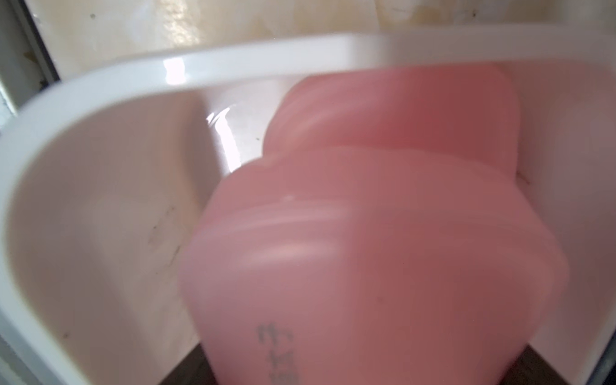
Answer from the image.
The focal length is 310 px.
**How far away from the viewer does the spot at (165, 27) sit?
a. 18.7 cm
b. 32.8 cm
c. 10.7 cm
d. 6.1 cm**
c.

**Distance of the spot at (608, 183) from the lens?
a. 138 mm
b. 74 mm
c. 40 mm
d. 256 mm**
b.

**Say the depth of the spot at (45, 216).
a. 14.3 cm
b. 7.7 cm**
b.

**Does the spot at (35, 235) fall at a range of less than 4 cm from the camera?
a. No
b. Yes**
a.

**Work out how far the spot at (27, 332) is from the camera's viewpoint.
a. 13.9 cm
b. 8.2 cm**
b.

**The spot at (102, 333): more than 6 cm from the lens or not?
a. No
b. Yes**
b.

